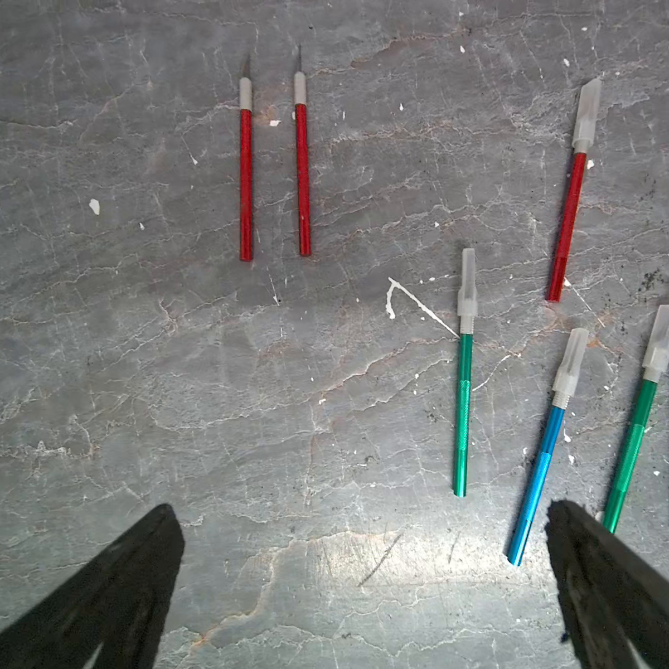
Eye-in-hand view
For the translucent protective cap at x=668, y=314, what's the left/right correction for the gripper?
right by 19.3 centimeters

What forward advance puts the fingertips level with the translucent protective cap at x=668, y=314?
15.1 centimeters

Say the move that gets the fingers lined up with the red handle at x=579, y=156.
right by 14.0 centimeters; up by 6.6 centimeters

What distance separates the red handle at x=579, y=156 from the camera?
24.5 centimeters

